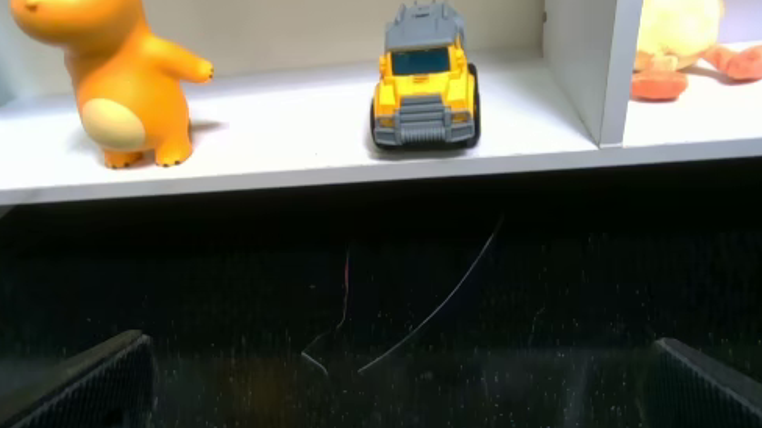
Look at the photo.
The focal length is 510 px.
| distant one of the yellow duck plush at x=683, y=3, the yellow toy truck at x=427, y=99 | yellow duck plush |
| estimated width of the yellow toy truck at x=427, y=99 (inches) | 2 |
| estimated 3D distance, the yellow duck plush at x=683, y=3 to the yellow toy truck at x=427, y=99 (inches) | 7 |
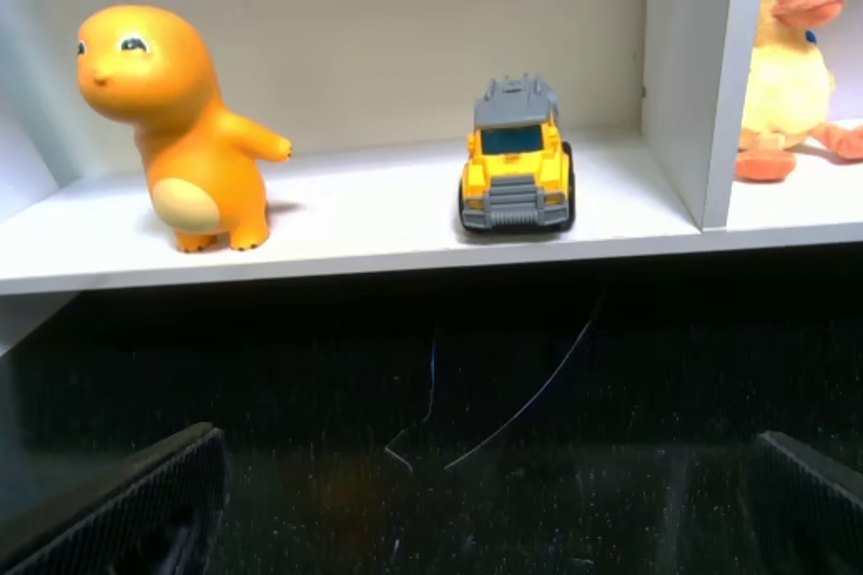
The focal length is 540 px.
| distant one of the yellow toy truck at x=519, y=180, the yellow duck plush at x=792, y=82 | yellow duck plush |
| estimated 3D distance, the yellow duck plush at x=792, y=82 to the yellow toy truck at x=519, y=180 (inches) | 7 |
